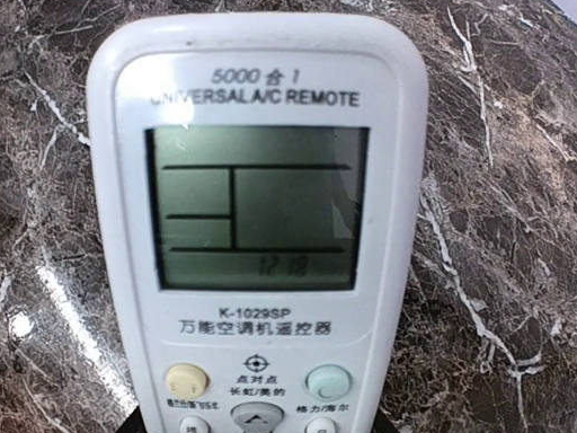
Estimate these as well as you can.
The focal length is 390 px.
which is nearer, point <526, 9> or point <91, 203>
Point <91, 203>
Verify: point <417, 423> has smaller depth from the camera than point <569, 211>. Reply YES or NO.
YES
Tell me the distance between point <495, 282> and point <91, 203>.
11.3 inches
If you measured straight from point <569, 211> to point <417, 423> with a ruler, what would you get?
8.1 inches
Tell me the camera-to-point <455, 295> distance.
9.3 inches
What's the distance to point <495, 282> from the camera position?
9.5 inches
